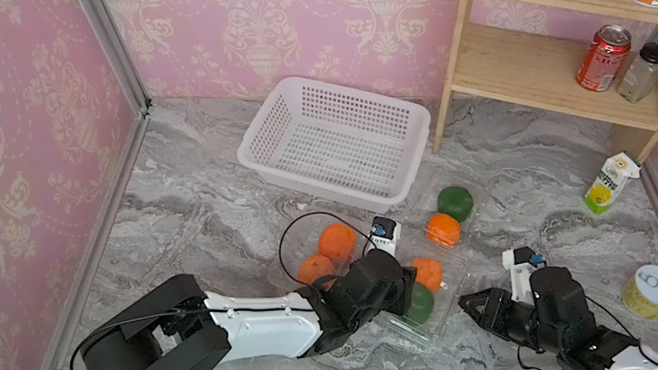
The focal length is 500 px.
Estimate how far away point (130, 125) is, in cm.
124.8
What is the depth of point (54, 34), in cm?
93.7
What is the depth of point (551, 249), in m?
0.983
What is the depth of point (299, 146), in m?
1.133
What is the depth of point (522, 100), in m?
0.938
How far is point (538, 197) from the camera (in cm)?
105.4
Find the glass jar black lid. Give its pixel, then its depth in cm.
(636, 85), 90.1 cm
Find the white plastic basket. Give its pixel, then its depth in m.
(321, 137), 1.147 m
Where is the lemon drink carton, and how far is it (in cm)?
(621, 168), 93.5 cm
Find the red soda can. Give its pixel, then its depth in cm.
(606, 53), 87.3 cm
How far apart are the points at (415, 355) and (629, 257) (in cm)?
46.2
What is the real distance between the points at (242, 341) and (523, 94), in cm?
68.5
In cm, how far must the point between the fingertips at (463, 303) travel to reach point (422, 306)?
7.8
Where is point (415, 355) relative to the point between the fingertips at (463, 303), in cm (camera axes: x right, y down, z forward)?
-8.4, 8.3, -1.6
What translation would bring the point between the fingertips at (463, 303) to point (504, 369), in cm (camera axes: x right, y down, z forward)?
6.3, 10.2, -2.9
